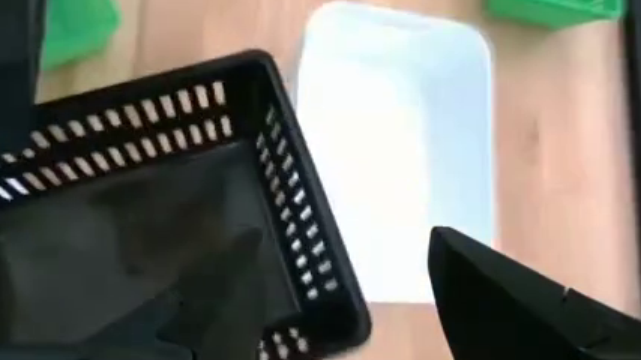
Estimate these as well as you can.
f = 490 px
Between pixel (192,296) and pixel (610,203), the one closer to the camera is pixel (192,296).
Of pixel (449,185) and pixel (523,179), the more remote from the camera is pixel (523,179).
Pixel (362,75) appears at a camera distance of 16.2 inches.
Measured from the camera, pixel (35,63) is 5.9 inches away.
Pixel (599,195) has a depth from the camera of 19.2 inches.
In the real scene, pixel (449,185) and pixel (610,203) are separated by 8.5 inches, point to point.
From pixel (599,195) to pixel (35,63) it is 19.6 inches.
